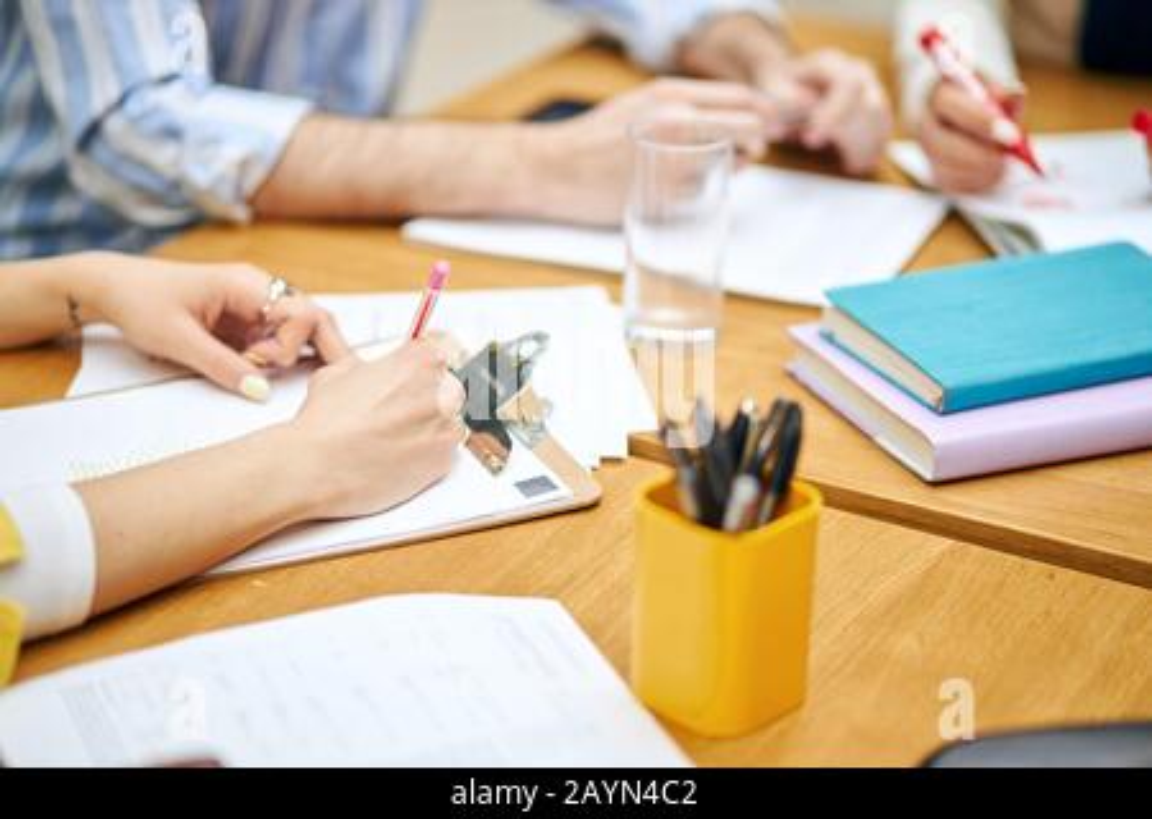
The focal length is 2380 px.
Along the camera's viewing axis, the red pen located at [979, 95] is 152.2cm out.
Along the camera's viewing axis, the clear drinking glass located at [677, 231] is 140.3cm out.
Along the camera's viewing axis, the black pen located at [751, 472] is 99.2cm out.
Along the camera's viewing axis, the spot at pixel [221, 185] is 146.6cm out.
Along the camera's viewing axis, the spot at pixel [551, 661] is 104.5cm out.
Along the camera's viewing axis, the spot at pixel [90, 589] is 106.0cm out.
